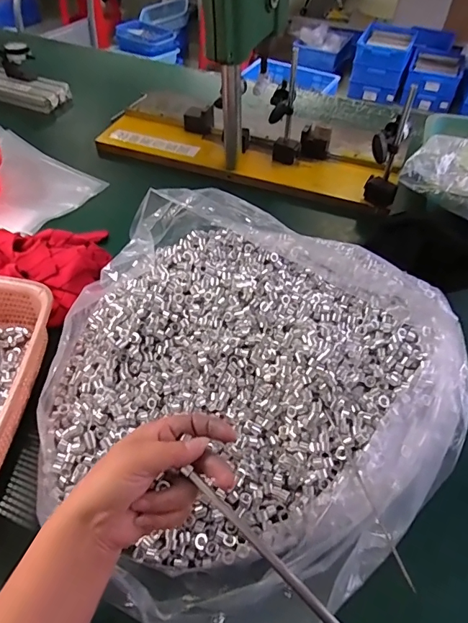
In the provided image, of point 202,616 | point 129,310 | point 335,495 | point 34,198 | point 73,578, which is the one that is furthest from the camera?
point 34,198

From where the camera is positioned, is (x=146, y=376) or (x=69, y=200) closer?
(x=146, y=376)

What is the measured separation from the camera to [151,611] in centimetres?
36.2

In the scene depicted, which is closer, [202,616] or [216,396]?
[202,616]

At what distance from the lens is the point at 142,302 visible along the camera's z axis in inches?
20.88

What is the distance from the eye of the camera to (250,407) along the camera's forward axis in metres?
0.472

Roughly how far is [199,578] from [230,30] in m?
0.673

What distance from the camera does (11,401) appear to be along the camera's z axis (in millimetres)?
429

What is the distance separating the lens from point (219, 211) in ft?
1.634

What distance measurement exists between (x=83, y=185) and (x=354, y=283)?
555 mm

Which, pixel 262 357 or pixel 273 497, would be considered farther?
pixel 262 357

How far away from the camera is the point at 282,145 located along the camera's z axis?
31.05 inches

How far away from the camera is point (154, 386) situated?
488 millimetres

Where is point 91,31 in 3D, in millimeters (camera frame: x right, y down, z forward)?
(-667, -1315, 2011)

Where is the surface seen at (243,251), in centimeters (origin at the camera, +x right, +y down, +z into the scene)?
(1.3, -8.3, 59.2)

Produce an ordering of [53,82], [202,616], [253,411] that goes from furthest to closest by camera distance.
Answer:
[53,82] → [253,411] → [202,616]

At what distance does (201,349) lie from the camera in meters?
0.507

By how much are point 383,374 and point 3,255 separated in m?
0.546

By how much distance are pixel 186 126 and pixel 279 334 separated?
0.570m

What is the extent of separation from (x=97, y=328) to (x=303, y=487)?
1.011ft

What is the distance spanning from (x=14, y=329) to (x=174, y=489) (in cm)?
33.8

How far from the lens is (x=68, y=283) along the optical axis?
59.8 centimetres

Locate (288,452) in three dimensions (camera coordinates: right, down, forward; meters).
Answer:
(0.056, 0.144, 0.438)
